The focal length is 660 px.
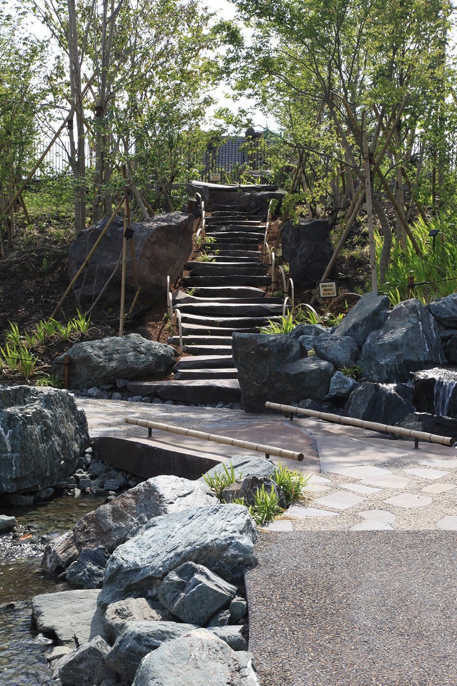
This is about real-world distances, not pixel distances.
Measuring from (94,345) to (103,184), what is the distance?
5.88 m

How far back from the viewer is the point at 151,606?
3512mm

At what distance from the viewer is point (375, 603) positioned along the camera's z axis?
3031 mm

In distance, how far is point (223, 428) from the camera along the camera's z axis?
6.83m

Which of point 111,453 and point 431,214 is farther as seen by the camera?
point 431,214

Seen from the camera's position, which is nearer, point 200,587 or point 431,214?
point 200,587

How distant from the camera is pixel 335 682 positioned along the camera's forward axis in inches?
98.6

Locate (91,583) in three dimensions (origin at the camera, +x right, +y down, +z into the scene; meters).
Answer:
(-0.89, 1.56, 4.29)

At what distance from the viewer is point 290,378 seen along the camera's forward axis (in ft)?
26.0

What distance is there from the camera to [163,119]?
12.8 metres

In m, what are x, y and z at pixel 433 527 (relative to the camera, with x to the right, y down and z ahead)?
(1.22, 1.10, 3.93)

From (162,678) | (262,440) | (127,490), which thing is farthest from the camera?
(262,440)

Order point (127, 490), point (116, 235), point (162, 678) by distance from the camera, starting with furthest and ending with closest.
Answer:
point (116, 235)
point (127, 490)
point (162, 678)

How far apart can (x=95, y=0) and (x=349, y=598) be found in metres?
14.4

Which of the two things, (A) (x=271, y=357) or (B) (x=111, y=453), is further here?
(A) (x=271, y=357)

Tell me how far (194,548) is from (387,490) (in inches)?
70.0

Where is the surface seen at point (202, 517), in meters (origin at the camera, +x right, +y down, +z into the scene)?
(-0.15, 1.00, 3.81)

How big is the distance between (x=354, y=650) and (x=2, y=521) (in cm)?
355

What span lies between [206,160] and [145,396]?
54.8ft

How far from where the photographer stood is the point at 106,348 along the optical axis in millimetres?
9930

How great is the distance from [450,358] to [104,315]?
6780 mm

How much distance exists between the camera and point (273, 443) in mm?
6102

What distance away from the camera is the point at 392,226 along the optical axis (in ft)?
46.4
